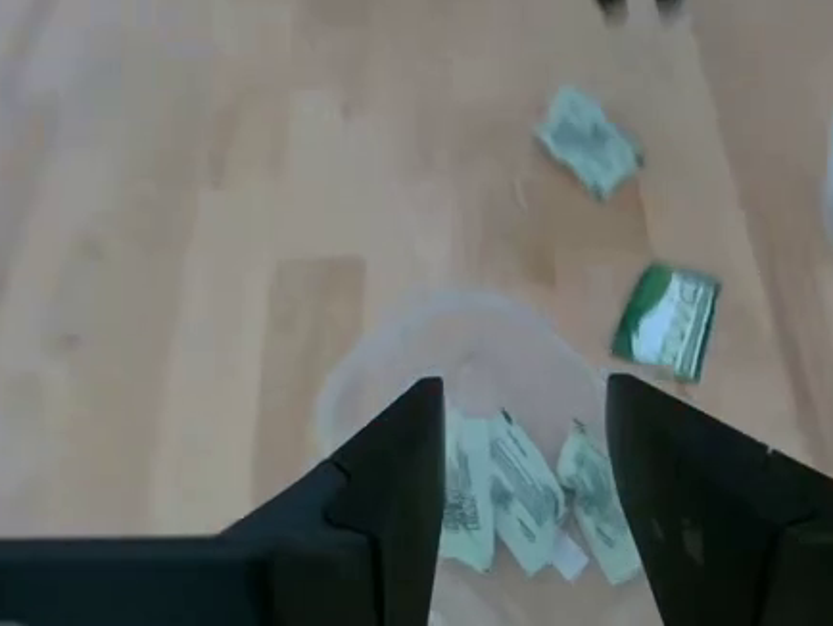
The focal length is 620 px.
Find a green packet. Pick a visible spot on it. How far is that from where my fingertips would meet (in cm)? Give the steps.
Where the fingertips would meet: at (521, 395), depth ≈ 11.0 cm
Green packet: at (661, 338), depth ≈ 27.7 cm
Forward = object depth − fingertip depth = 27.7 − 11.0 = 16.7 cm
Right of the fingertips ≈ 7.8 cm
Down from the fingertips ≈ 0.4 cm
Straight-line distance = √(forward² + right² + down²) = √(16.7² + 7.8² + 0.4²) = 18.4 cm
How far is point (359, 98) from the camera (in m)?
0.355
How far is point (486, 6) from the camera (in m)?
0.377
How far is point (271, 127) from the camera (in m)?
0.351
